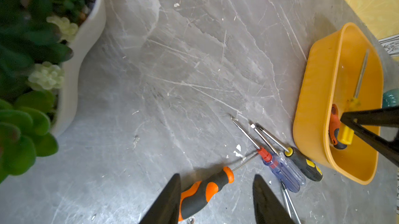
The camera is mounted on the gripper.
Q1. Would you say the blue-handled screwdriver at (284, 171) is less than 30 cm from the gripper's fingertips? Reply YES or NO.
A1. YES

Q2. What's the spacing between the jaw tips and the orange-black screwdriver at (202, 193)?
A2. Around 9.5 cm

